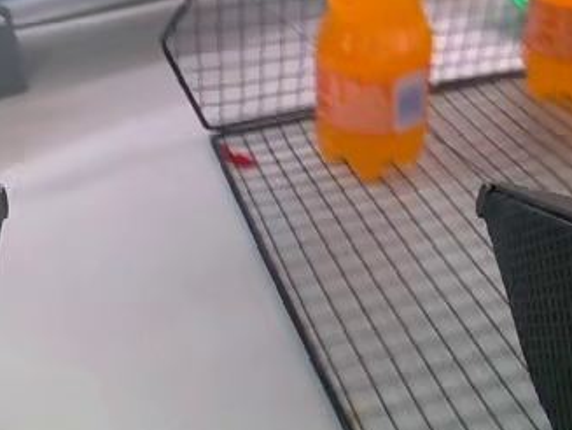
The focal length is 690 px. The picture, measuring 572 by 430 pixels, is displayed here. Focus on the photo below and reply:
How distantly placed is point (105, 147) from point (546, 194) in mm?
365

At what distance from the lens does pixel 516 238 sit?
0.097m

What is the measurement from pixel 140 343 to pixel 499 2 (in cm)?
41.7

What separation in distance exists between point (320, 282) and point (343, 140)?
85 millimetres

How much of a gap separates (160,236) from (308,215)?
0.080 meters

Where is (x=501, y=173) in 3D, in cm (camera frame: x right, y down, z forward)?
(11.7, -2.3, 40.0)

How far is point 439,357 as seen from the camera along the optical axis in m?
0.304

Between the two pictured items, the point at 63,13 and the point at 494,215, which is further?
the point at 63,13

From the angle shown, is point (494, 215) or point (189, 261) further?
point (189, 261)

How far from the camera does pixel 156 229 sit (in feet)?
1.200

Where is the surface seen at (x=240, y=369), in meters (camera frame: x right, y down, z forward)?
(-0.020, 0.065, 0.298)

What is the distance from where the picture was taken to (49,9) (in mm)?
461

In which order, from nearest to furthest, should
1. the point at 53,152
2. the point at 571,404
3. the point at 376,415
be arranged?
the point at 571,404 → the point at 376,415 → the point at 53,152

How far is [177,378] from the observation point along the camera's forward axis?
29.3 cm

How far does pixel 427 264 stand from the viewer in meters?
0.347

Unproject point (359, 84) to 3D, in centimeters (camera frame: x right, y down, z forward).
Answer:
(3.6, -6.6, 35.3)

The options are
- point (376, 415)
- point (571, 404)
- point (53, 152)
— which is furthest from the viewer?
point (53, 152)

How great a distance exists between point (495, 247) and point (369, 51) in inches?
10.01

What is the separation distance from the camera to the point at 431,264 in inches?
13.64

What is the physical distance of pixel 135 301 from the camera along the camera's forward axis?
32.6 cm

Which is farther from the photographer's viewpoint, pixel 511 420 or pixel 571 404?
pixel 511 420

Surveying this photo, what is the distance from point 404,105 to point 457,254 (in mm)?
79

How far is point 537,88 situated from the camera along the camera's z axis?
0.449m
